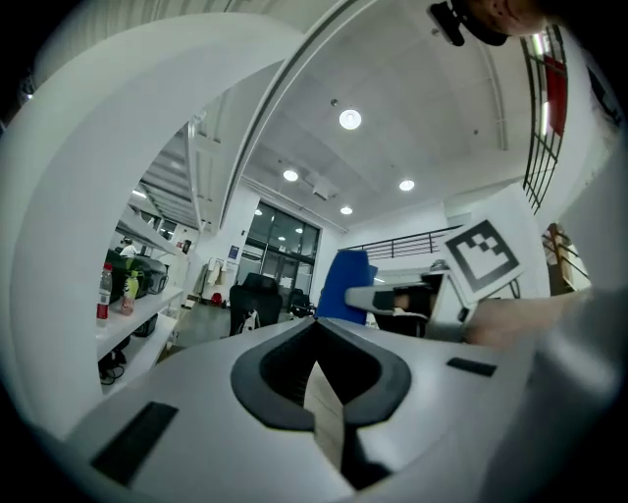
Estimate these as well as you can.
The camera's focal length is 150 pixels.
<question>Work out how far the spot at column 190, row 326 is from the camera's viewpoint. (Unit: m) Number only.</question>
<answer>2.239</answer>
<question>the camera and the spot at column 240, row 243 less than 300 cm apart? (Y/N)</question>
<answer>N</answer>
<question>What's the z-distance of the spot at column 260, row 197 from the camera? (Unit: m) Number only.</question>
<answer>5.797</answer>
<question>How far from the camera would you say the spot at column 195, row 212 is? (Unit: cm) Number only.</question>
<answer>116.0</answer>
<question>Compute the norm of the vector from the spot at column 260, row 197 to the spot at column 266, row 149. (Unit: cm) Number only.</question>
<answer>193.2</answer>
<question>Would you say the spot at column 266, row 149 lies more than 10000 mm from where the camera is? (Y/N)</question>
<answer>N</answer>
